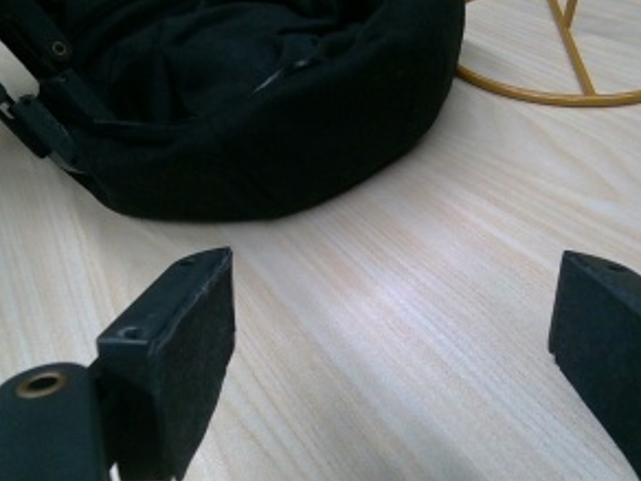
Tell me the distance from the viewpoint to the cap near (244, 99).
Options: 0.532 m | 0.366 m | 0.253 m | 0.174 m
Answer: 0.174 m
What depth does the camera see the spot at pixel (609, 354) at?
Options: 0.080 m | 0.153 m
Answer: 0.080 m
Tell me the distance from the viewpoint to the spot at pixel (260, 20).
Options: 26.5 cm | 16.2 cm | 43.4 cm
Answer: 26.5 cm
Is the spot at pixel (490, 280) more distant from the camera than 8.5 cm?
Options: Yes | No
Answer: Yes
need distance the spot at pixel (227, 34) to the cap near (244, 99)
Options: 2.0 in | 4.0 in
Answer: 4.0 in
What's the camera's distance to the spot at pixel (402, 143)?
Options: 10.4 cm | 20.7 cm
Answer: 20.7 cm
